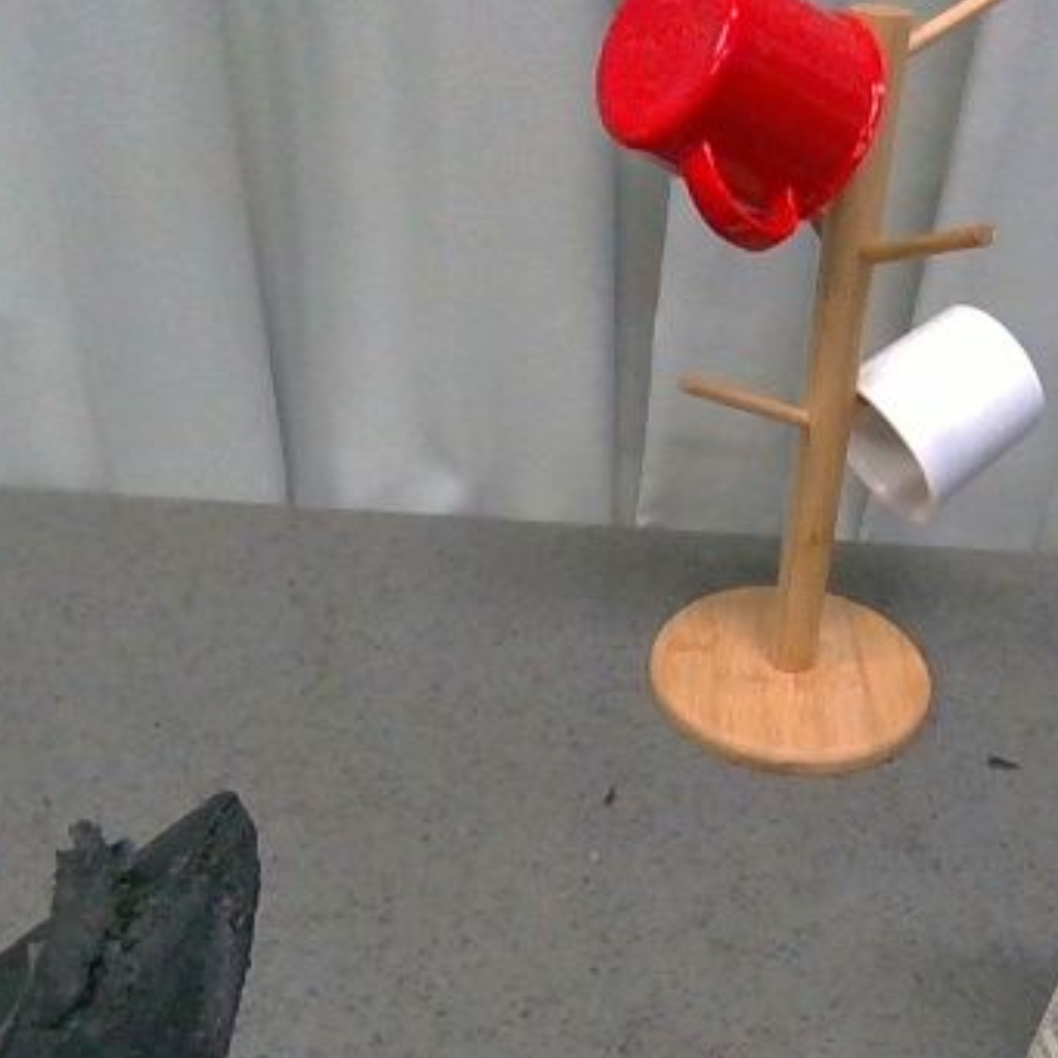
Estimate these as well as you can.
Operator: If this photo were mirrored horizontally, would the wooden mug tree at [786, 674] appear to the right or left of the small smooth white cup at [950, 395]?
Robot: right
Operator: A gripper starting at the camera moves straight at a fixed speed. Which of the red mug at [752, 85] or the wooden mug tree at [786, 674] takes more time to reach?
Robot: the wooden mug tree
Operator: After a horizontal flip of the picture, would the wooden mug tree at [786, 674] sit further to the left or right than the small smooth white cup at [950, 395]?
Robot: right
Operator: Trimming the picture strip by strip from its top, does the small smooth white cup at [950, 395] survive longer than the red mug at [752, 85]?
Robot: yes
